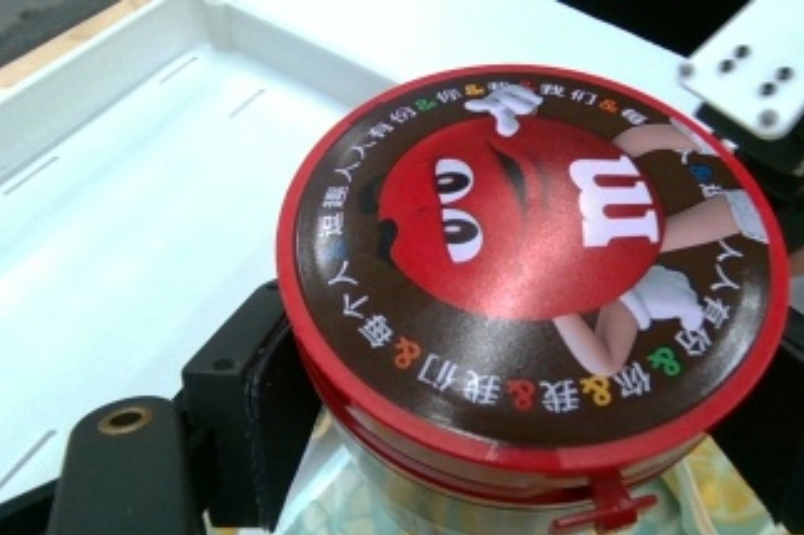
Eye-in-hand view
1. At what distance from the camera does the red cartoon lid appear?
0.068 meters
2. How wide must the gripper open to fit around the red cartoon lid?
0.066 meters
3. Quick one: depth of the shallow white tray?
0.293 meters
